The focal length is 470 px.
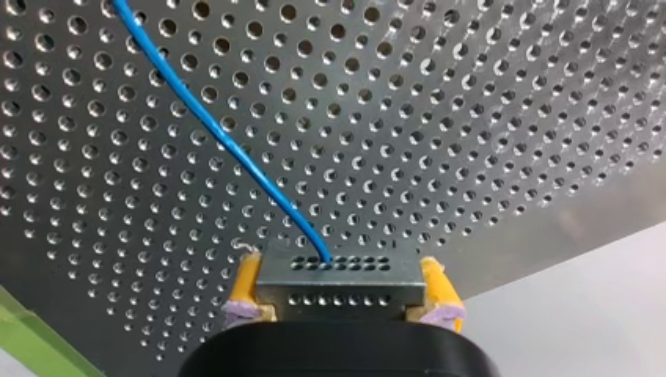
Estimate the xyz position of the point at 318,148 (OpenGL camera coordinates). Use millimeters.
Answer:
(-11, 34, -302)

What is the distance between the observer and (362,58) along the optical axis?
269mm

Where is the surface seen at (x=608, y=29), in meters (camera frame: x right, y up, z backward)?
(0.160, 0.101, -0.277)

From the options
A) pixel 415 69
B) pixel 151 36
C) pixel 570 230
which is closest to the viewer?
pixel 151 36

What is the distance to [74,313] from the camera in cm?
34.7

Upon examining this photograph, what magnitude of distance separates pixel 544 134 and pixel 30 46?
0.304 metres

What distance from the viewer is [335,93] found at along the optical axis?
278 mm

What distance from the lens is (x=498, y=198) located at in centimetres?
33.5

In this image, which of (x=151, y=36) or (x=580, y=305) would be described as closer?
(x=151, y=36)

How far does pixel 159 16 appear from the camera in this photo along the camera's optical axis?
24.5 centimetres

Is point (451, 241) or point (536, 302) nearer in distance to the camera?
point (451, 241)

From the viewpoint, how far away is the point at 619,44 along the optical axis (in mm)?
283

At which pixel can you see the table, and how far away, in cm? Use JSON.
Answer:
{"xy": [472, 118], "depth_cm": 29.8}

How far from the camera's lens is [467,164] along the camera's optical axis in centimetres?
31.6

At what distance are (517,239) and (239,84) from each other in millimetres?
232

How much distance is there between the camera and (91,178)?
0.952 feet

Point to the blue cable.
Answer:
(226, 145)

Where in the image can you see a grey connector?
(338, 272)

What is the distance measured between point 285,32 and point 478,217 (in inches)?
7.40

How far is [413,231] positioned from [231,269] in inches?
5.29
